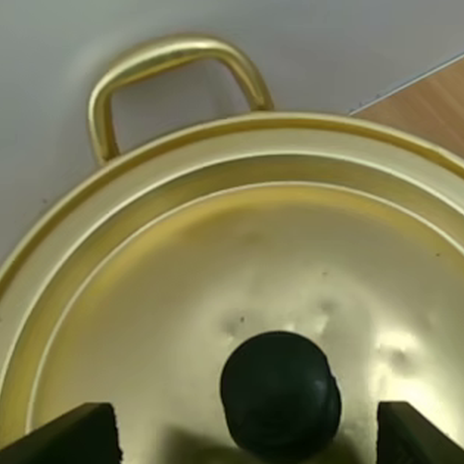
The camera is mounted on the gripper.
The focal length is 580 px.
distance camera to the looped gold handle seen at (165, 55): 15.9 centimeters
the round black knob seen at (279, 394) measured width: 2.4 centimeters
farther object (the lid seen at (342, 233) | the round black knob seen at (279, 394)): the lid
